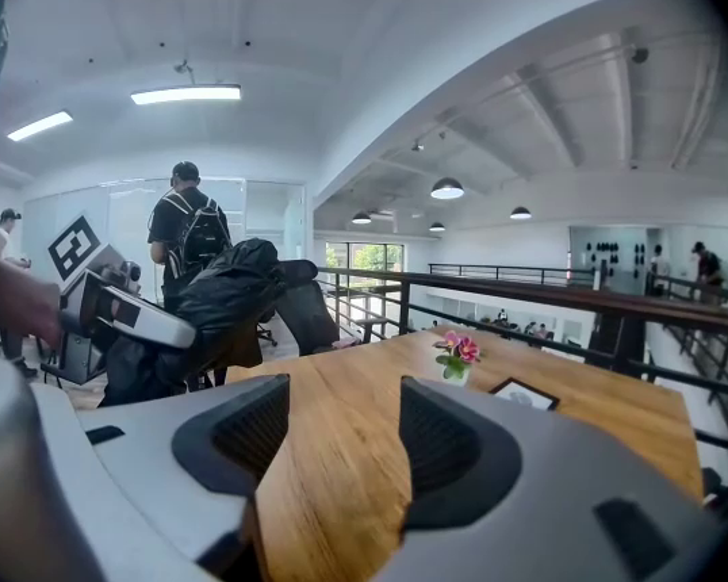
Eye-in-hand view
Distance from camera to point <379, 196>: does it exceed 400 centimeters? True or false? True.
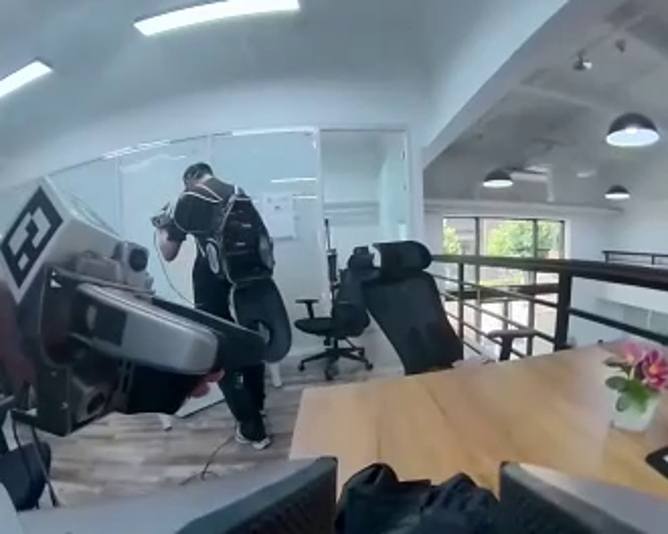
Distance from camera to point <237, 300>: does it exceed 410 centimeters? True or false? False.
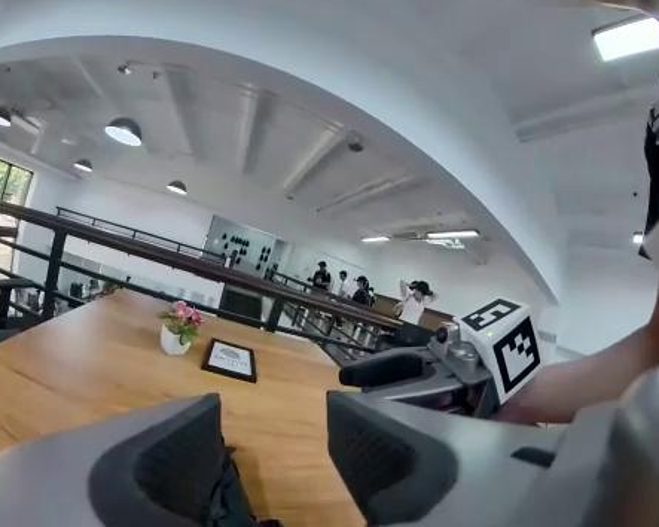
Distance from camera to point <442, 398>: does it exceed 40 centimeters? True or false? False.
